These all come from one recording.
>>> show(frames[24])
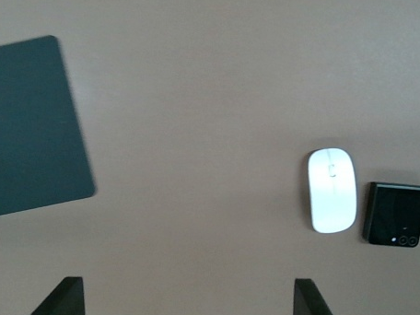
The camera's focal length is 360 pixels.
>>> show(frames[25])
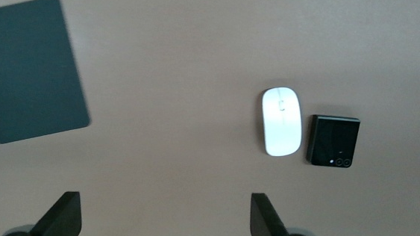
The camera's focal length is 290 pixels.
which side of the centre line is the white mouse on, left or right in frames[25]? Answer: right
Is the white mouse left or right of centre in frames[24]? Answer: right
